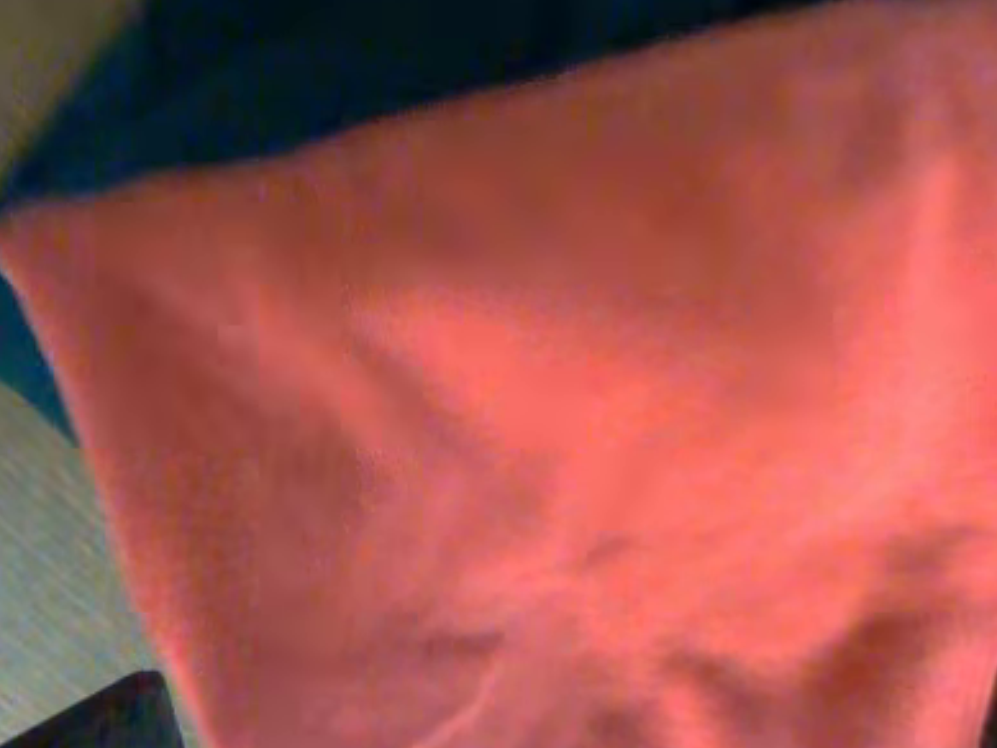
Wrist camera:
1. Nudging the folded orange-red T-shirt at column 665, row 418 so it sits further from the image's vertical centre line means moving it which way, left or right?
Right.
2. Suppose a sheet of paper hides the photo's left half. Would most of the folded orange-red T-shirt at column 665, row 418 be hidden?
No.
